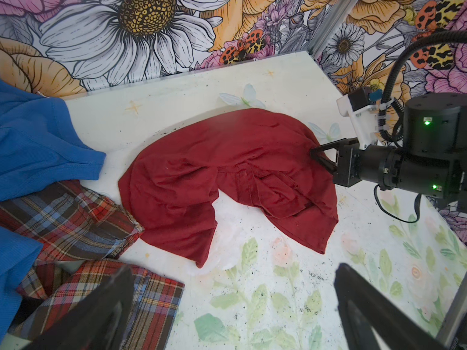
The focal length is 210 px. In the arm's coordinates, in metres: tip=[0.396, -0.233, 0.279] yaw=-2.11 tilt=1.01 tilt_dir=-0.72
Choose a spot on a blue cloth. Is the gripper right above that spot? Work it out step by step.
Blue cloth: at (13, 136)
Going straight down, the gripper lands at: (188, 285)
Error right in the picture ~ -0.242 m
Error up in the picture ~ 0.158 m
Picture right, in the arm's axes = (cos(yaw), sin(yaw)) = (cos(-2.11), sin(-2.11)) = (-0.513, -0.858)
Picture up, in the arm's axes = (-sin(yaw), cos(yaw)) = (0.858, -0.513)
Move = error right * picture right + error up * picture up = -0.242 * (-0.513, -0.858) + 0.158 * (0.858, -0.513) = (0.260, 0.127) m
Goal = tip + move = (0.396, -0.233) + (0.260, 0.127) = (0.656, -0.106) m
Length of the move = sqrt(0.260**2 + 0.127**2) = 0.289 m
Lined up (within 0.02 m)? 0.289 >= 0.02, so no
